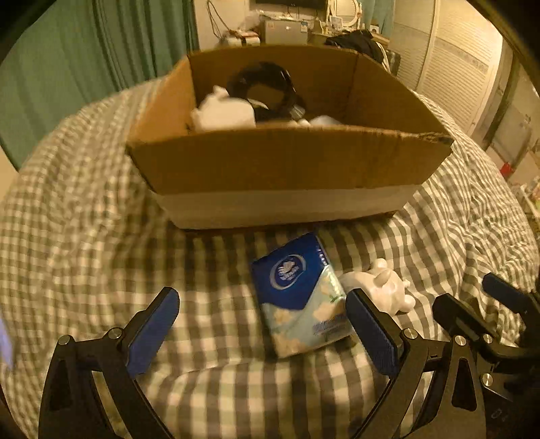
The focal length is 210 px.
Which one is closer up, the point at [150, 229] or the point at [226, 122]?
point at [226, 122]
What's the range from the camera to the point at [183, 249]? (in millimeters) A rough figure will do.
165
What's the distance between the point at [258, 281] and the point at [130, 125]? (in millimeters) A rough figure will do.
315
